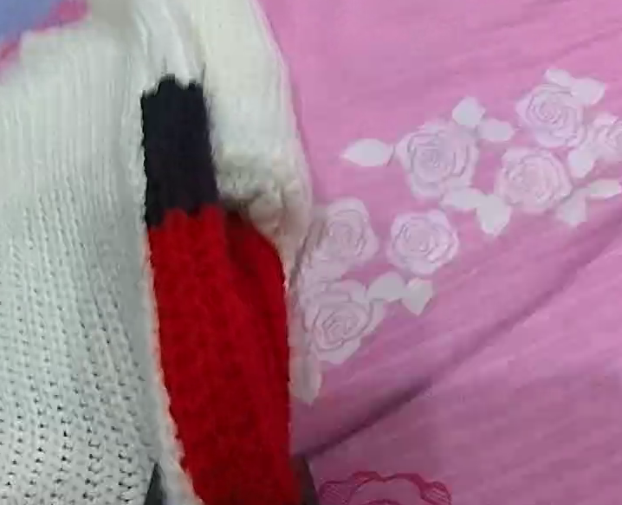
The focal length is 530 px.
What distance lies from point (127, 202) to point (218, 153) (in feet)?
0.12

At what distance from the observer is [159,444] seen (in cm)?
9.6

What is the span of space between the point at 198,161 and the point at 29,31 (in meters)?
0.32

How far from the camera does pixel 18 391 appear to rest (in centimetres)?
13.0

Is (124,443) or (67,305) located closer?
(124,443)

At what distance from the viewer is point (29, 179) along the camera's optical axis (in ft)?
0.59

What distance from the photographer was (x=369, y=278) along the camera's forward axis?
136 mm

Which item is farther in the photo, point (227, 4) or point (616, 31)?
point (227, 4)

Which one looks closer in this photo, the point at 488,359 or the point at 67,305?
the point at 488,359

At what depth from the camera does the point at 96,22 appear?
0.22 metres

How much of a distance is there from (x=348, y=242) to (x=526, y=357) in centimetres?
5.6

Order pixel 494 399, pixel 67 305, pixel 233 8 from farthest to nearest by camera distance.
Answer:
pixel 233 8
pixel 67 305
pixel 494 399

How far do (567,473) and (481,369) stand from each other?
0.03 m

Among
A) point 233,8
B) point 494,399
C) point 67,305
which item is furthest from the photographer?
point 233,8

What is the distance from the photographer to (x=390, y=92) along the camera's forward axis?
0.17 meters

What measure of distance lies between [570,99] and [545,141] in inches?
0.84

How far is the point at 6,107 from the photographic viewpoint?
21.4 cm

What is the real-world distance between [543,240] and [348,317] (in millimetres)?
54

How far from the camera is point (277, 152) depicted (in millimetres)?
136

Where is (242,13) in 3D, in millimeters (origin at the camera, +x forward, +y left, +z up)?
(185, 22, 90)

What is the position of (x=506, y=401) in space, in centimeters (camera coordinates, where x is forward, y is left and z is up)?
(10.9, -4.4, -3.1)

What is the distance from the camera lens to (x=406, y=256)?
0.14 meters

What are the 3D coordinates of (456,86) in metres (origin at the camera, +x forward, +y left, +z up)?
(0.164, -0.048, 0.055)
